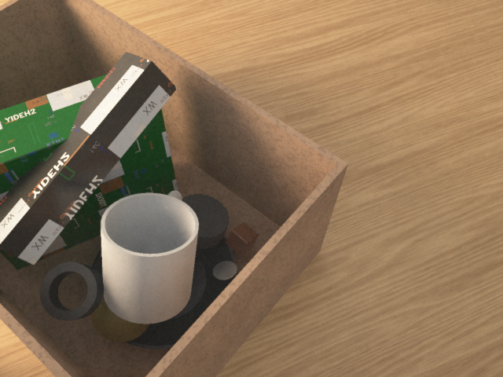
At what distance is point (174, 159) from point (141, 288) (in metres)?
0.246

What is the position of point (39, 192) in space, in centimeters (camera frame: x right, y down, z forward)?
(-16.9, 0.3, 39.5)

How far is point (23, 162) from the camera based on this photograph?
41.2 cm

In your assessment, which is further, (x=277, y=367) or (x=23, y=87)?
(x=23, y=87)

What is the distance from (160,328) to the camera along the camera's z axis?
491 mm

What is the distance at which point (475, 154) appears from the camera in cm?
62.7

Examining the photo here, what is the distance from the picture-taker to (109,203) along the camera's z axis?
1.687 ft

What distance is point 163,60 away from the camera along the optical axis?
1.589 ft

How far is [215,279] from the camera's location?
1.702 ft

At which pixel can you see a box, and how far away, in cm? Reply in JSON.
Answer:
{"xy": [82, 156], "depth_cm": 40.2}

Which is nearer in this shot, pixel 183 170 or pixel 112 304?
pixel 112 304

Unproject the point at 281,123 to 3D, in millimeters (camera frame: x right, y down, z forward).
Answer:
(26, -56, 429)

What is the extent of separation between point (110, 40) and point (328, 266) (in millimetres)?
339

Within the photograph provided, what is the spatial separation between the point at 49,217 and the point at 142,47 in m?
0.195

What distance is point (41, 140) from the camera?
1.357ft

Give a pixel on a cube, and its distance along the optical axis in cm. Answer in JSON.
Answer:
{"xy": [241, 239], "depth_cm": 51.0}

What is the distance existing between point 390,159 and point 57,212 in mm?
400

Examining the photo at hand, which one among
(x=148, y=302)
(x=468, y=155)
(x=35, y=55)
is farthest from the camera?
(x=468, y=155)

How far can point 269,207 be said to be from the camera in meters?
0.549
